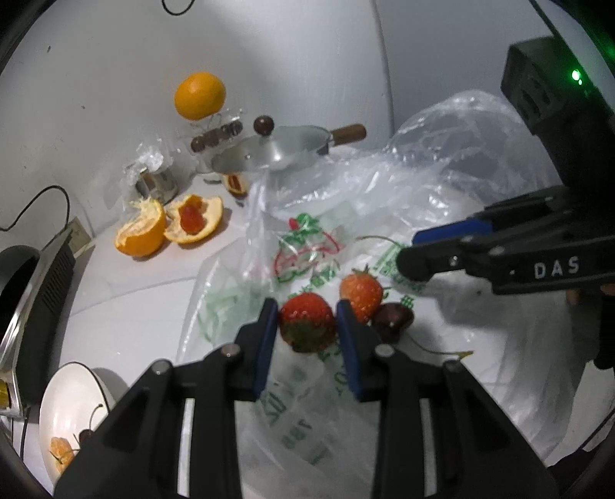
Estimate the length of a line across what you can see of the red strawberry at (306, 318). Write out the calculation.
Actual size ≈ 3.3 cm
Opposite edges: (304, 292), (310, 353)
Size in the image = √((310 − 304)² + (353 − 292)²) = 61 px
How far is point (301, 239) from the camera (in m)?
0.178
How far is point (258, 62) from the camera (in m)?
0.426
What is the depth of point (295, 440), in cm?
10.9
